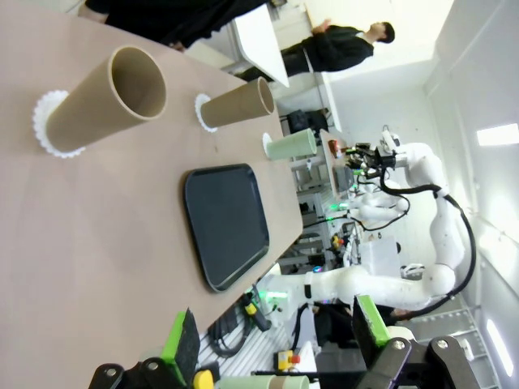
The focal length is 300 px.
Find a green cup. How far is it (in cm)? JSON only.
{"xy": [300, 143], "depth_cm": 95.7}
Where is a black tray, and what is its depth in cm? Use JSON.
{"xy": [224, 207], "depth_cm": 68.5}
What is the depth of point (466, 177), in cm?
338.6
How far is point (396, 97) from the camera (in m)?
4.31
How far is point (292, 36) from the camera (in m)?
4.12
